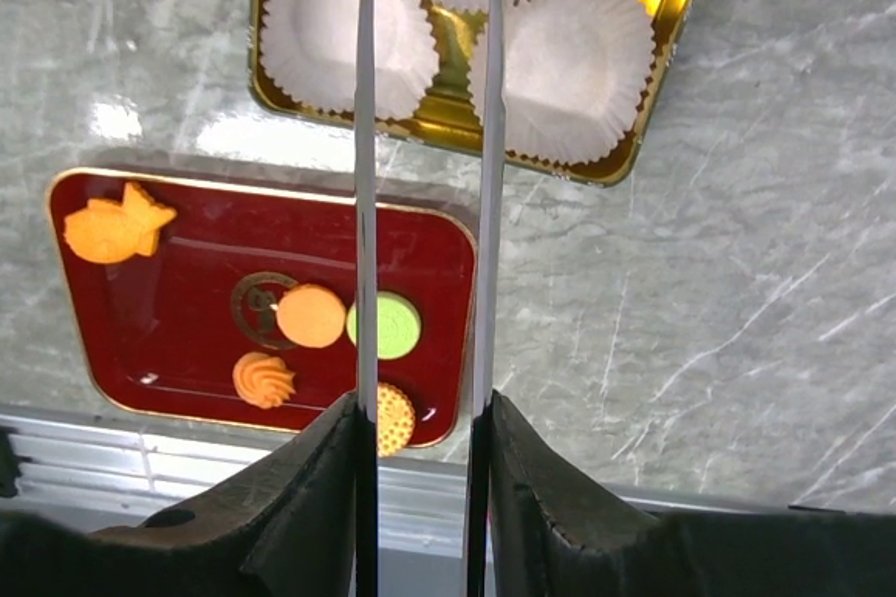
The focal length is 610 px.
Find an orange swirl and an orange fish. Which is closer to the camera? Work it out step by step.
Orange swirl: at (260, 378), depth ≈ 39.0 cm
Orange fish: at (110, 231), depth ≈ 33.6 cm
Compare the depths: 33.6 < 39.0
Closer: orange fish
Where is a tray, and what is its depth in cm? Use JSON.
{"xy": [167, 319], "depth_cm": 38.4}
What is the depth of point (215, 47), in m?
0.299
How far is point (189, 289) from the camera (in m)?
0.371
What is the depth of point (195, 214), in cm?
34.3
